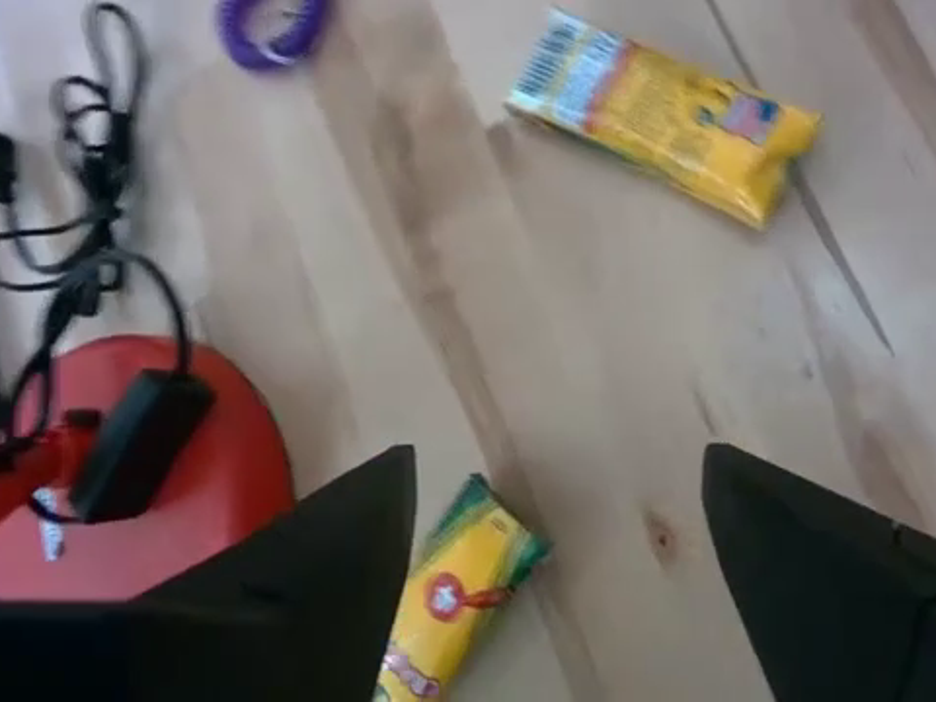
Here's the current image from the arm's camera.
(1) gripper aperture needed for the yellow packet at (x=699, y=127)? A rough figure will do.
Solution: Something like 0.03 m.
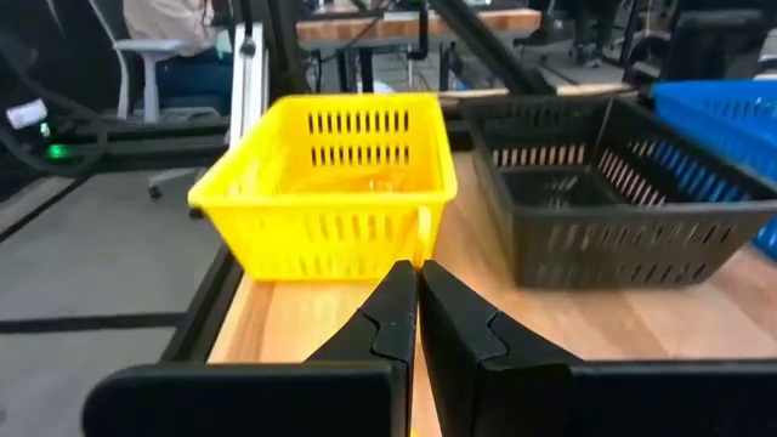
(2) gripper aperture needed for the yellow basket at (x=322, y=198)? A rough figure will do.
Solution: Something like 0.11 m.
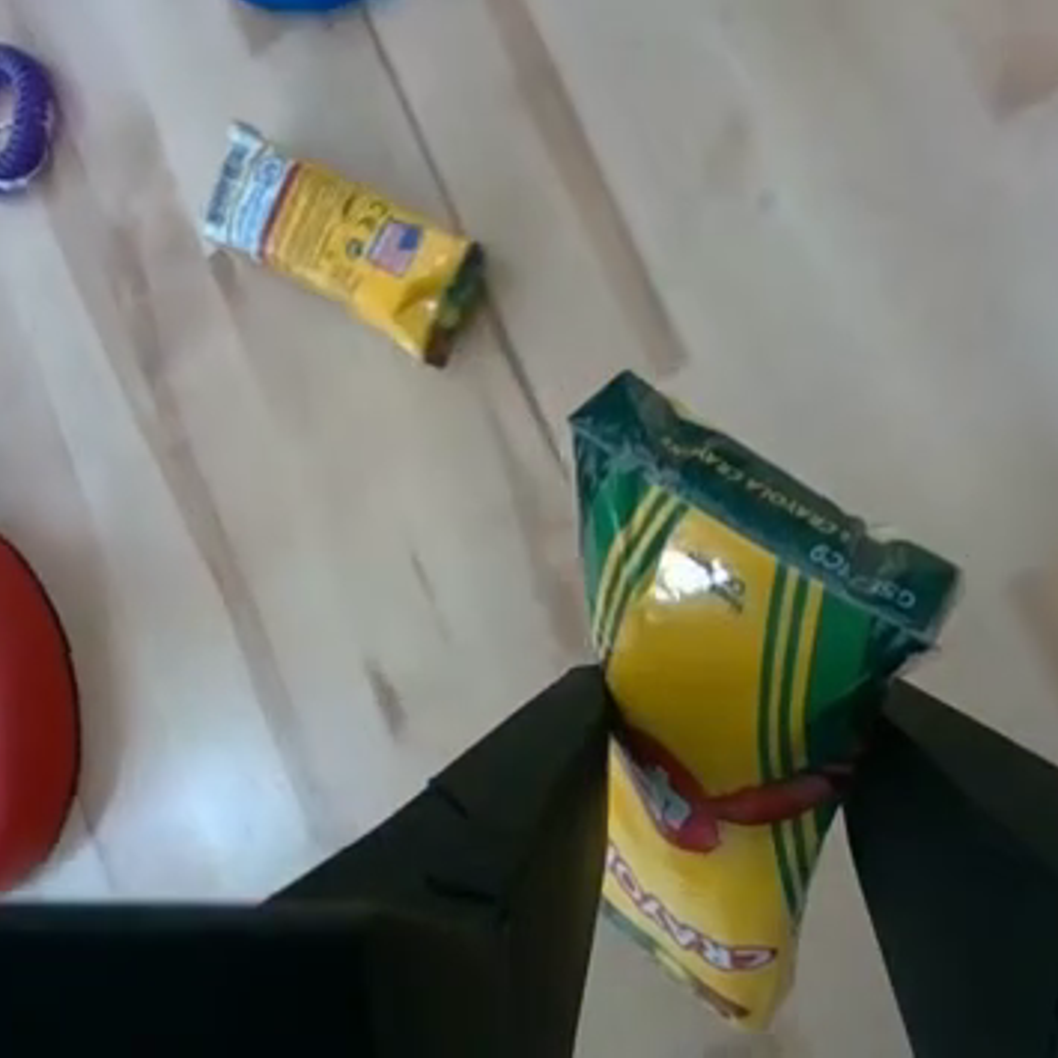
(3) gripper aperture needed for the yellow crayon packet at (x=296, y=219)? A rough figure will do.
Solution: Something like 0.03 m.
